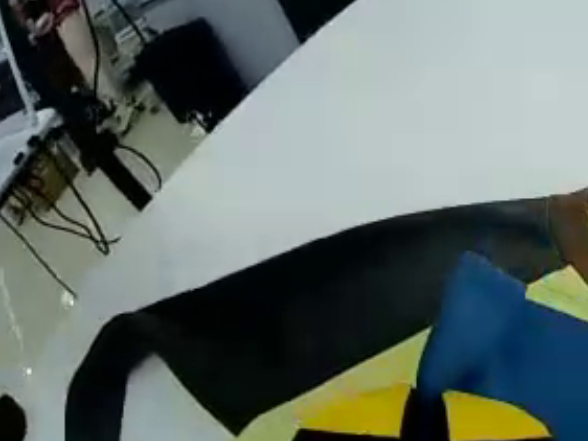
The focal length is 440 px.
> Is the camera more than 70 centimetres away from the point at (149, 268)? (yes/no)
No
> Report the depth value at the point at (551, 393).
14.5 centimetres from the camera.
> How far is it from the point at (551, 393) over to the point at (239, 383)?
I get 16.0 centimetres.
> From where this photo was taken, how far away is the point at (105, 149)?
Looks like 64.2 centimetres.
